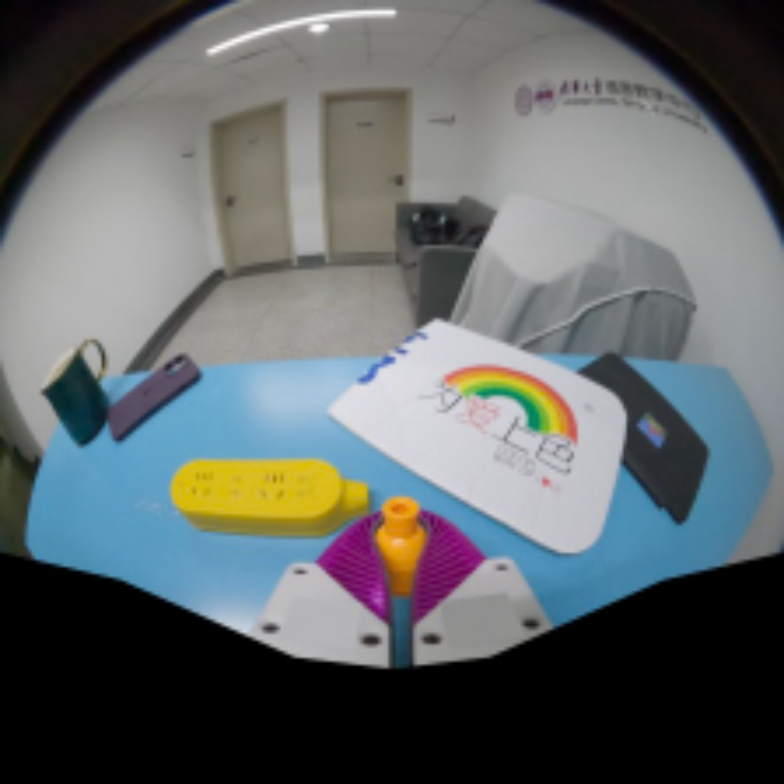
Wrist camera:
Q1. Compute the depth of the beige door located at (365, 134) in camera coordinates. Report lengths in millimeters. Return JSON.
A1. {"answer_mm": 2285}

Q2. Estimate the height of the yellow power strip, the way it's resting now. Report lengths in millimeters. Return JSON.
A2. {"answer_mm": 34}

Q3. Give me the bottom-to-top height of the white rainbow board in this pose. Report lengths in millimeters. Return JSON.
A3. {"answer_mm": 21}

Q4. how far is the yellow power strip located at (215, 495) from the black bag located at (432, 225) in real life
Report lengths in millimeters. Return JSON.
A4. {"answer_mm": 2466}

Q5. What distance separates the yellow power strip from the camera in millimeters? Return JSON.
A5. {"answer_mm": 202}

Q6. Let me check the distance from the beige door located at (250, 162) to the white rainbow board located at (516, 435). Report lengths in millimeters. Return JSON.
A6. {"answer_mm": 3661}

